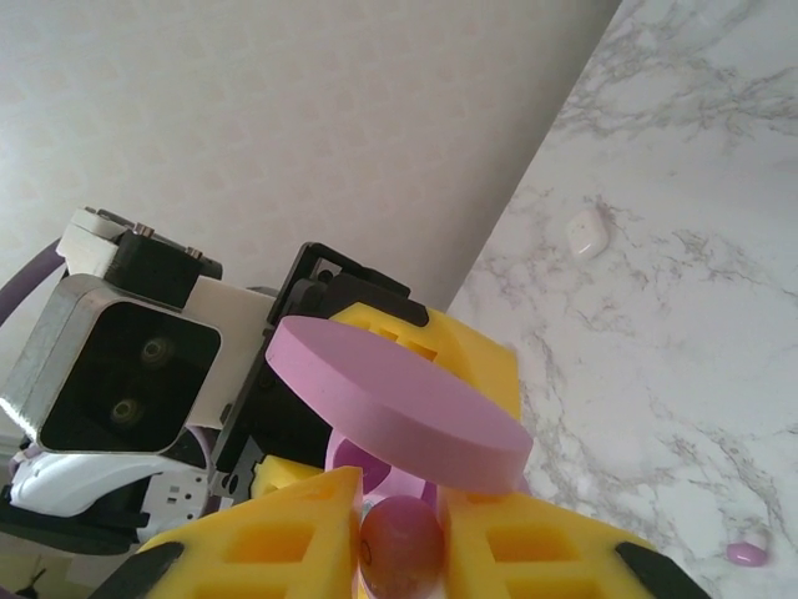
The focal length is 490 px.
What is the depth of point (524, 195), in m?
0.691
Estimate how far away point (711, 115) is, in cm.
47.3
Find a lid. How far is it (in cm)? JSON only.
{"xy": [399, 399], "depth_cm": 7.6}
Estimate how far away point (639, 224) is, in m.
0.504
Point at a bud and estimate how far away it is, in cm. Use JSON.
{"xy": [402, 552], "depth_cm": 8.2}
